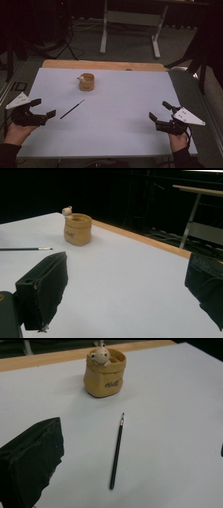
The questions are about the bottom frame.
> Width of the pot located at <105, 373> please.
7.6 centimeters.
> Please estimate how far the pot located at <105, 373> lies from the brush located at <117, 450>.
14.8 centimeters.
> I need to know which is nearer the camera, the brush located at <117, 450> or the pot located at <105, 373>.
The brush.
